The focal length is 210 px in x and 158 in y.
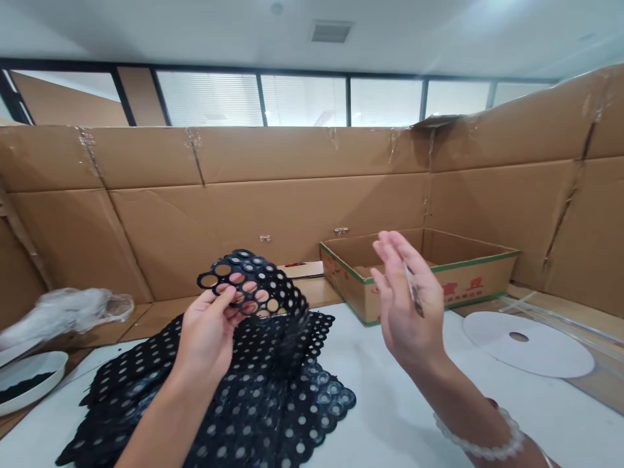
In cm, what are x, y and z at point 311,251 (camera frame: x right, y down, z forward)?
(-0.1, 7.9, 69.5)

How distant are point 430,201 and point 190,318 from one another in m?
0.788

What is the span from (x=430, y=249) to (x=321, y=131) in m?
0.635

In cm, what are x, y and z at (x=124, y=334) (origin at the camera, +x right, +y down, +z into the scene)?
(-44.8, 31.8, 49.3)

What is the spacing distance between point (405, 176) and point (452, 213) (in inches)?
8.29

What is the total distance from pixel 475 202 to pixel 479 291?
310 millimetres

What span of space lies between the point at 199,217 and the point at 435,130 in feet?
2.542

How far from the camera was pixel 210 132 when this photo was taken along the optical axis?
0.496 metres

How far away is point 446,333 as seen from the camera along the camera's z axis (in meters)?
0.459

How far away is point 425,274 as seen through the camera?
7.60 inches

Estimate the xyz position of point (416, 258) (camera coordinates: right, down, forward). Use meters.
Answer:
(0.102, 0.032, 0.208)

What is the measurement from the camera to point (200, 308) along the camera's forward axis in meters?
0.234

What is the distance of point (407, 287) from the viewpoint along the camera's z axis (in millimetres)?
173

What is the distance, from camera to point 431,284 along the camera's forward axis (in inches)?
7.18

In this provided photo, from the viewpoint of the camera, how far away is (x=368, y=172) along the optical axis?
64.6 centimetres

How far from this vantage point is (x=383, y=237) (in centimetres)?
24.1

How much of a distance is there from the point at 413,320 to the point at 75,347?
0.707 m

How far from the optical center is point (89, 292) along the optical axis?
20.56 inches
